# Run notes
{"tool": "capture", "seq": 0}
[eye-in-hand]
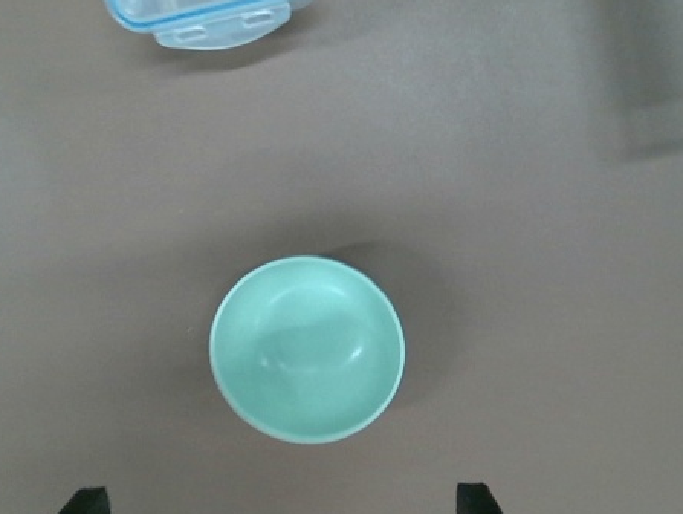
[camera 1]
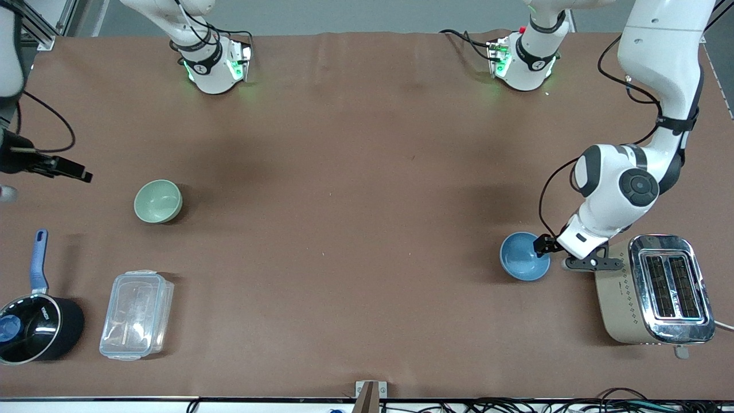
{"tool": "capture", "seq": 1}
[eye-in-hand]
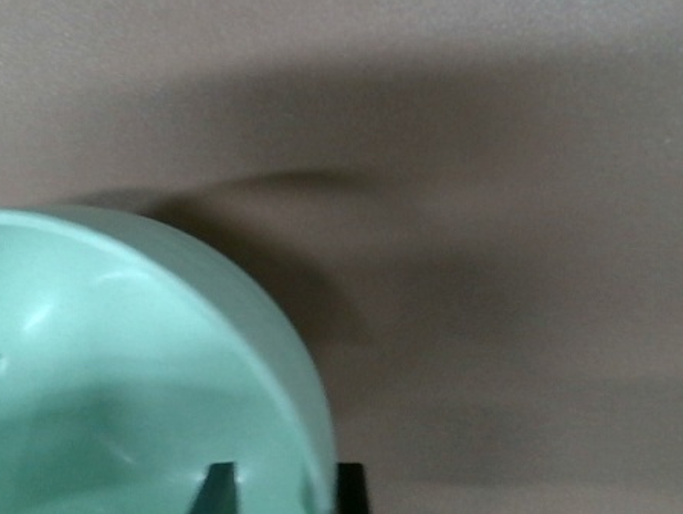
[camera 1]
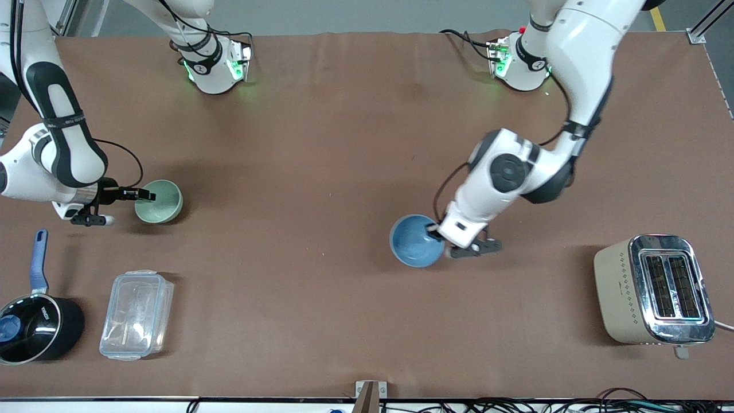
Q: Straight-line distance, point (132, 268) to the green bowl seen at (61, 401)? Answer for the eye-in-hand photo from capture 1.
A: approximately 5.2 cm
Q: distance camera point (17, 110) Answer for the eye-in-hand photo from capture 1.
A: approximately 17.3 cm
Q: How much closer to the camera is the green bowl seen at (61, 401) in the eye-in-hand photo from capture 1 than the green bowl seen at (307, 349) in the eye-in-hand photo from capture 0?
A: 26.2 cm
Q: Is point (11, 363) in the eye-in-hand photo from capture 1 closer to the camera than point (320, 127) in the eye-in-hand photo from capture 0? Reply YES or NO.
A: YES
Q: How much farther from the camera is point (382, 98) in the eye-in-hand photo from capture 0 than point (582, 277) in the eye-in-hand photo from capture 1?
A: 26.8 cm
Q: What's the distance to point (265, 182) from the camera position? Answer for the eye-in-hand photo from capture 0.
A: approximately 43.4 cm
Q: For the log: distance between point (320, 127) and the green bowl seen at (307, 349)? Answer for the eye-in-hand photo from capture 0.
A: approximately 16.4 cm
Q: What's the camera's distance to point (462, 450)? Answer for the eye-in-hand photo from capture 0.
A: approximately 46.6 cm
